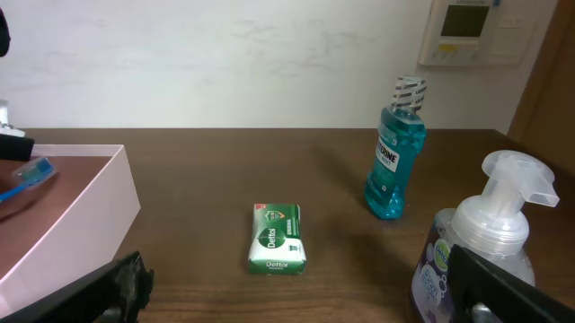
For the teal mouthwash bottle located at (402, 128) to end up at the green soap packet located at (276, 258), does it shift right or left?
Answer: left
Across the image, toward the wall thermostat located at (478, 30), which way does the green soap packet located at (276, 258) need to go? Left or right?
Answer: right
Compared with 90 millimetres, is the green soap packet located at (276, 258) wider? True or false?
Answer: false
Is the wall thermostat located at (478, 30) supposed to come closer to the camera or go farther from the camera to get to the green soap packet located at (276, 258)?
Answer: closer
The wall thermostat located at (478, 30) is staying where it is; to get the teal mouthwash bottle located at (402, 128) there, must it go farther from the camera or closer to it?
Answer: farther
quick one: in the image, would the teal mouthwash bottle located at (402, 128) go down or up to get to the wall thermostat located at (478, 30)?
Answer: up
